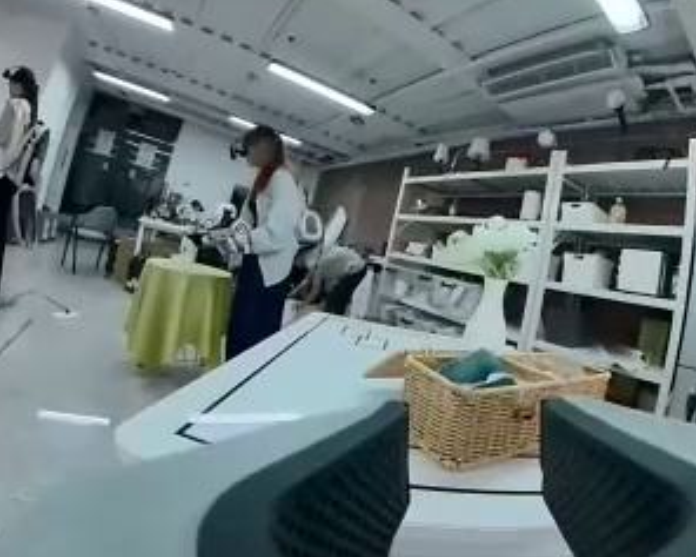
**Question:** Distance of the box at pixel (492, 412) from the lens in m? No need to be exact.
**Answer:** 0.4 metres

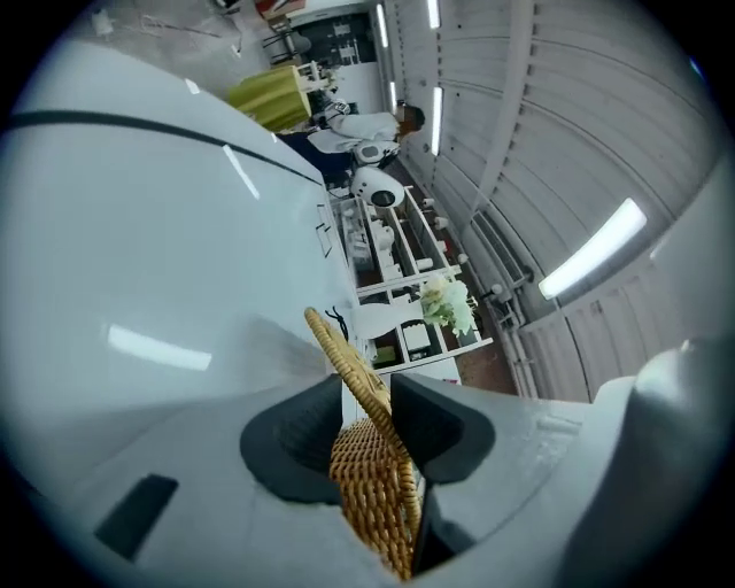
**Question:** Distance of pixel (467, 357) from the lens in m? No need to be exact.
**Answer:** 2.2 metres

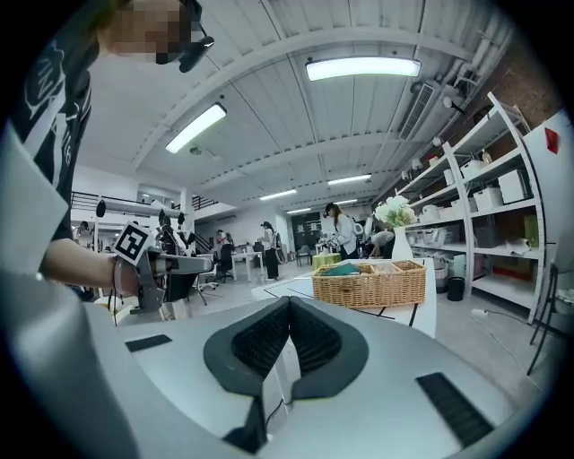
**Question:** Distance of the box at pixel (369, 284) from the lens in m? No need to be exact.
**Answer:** 0.3 metres

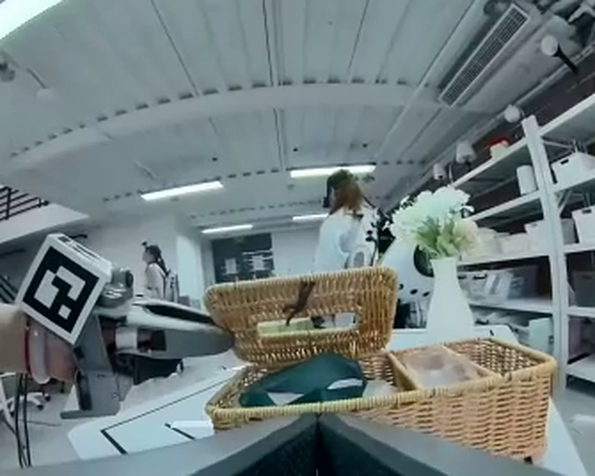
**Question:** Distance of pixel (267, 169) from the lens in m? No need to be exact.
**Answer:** 4.6 metres

